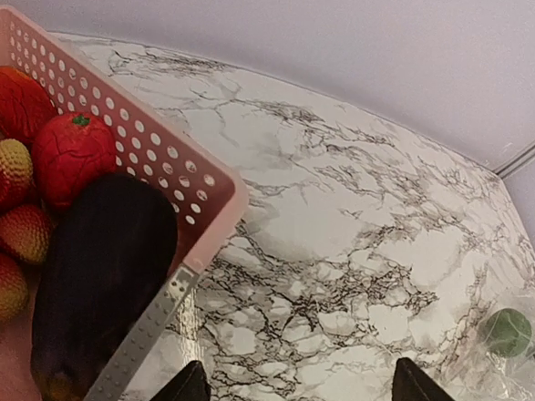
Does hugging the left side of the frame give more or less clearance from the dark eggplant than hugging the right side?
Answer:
less
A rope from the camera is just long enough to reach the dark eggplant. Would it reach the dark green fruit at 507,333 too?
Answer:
no
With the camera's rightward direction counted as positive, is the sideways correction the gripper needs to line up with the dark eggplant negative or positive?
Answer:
negative
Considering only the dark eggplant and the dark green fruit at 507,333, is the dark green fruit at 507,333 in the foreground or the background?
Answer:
the background
